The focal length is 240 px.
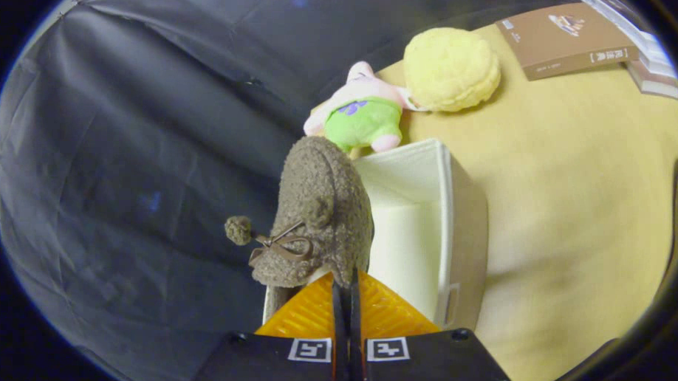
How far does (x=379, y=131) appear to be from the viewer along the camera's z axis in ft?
1.20

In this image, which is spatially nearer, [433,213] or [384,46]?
[433,213]

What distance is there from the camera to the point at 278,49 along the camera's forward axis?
0.57 metres

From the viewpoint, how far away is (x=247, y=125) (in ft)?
2.32

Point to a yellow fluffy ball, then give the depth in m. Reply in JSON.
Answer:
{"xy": [451, 69], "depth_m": 0.265}

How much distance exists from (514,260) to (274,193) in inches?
27.43

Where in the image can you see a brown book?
(561, 39)

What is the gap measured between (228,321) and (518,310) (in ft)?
2.47

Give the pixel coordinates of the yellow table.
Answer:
[572, 200]

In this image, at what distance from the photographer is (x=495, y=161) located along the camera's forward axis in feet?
0.93

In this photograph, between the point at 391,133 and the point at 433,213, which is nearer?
the point at 433,213

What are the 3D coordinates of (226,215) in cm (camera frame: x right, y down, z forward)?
(-33.4, 8.9, 66.3)

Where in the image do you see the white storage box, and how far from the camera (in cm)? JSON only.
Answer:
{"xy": [461, 215], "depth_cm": 17.0}

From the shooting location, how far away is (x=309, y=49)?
0.57 metres

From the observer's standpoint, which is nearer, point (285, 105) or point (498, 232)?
point (498, 232)

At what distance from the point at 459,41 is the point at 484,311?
429 millimetres

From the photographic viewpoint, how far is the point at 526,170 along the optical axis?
24.9cm

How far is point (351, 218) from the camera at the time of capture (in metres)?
0.14

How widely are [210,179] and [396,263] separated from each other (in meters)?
0.57

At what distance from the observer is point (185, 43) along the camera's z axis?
49.1 centimetres

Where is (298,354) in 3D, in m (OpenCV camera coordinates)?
(-0.014, 0.062, 0.061)
